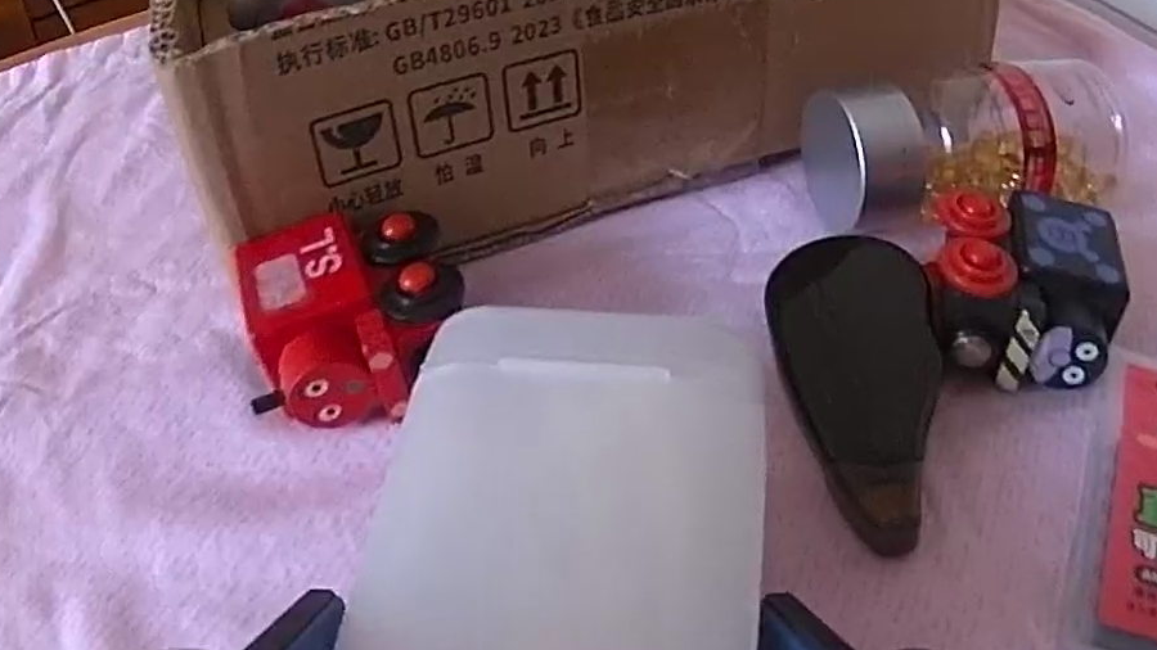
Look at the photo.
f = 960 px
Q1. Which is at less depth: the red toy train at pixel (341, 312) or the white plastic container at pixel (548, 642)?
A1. The white plastic container

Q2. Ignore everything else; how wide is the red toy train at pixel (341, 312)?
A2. 4.8 centimetres

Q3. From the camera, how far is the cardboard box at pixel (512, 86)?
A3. 22.7 centimetres

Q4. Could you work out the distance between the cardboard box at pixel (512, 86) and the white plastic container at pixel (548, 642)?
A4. 15.2 centimetres

